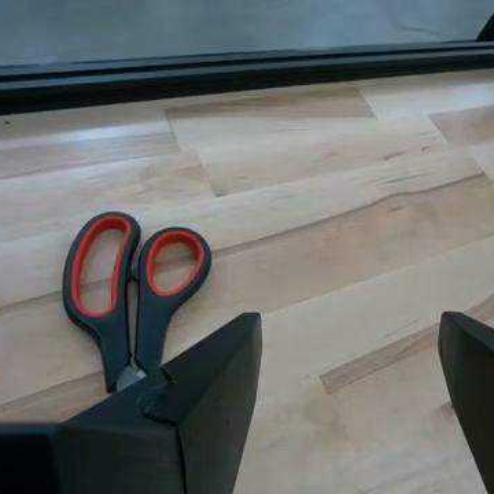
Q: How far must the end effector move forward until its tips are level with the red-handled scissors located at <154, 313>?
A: 11.0 centimeters
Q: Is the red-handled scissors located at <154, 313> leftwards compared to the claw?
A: yes
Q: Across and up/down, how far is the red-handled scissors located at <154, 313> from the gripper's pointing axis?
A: left 9.4 centimeters, down 5.4 centimeters
